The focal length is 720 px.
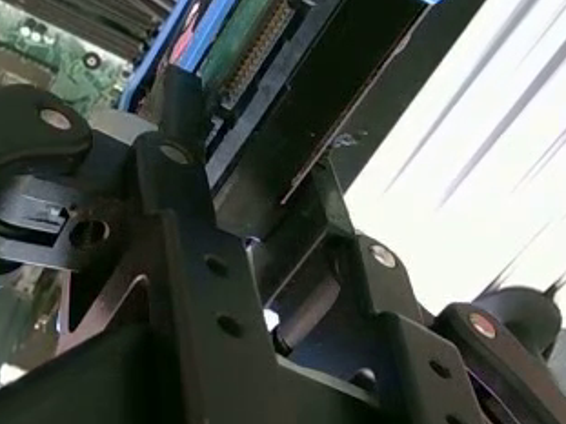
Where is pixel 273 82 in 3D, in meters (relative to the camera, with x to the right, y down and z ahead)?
(-0.002, -0.024, 0.132)

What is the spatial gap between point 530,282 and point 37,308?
363 millimetres

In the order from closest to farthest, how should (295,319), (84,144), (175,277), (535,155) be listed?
(175,277) < (84,144) < (295,319) < (535,155)

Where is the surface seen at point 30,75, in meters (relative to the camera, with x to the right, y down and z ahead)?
(-0.161, -0.088, 0.442)

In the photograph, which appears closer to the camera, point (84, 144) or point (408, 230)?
point (84, 144)

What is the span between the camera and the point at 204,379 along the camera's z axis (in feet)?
0.237

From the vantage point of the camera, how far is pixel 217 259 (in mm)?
92

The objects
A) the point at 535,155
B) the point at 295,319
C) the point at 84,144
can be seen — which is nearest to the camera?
the point at 84,144

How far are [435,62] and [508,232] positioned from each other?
11.23 inches

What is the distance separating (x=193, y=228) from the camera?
9.6 centimetres

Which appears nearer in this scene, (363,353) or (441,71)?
(363,353)

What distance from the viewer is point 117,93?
45.4cm

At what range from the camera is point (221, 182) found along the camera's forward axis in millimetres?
138

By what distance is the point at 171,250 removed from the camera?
8.8cm

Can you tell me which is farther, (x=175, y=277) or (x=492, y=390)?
(x=492, y=390)

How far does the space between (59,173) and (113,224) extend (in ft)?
0.043

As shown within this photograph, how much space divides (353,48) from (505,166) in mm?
411

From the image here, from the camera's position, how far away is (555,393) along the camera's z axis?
4.48 inches

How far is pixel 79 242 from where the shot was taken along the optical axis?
111 millimetres

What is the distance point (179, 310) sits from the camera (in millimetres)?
80

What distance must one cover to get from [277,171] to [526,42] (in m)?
0.371

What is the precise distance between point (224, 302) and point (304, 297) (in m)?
0.047

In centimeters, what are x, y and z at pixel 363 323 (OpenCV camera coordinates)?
(1.2, 1.6, 11.1)
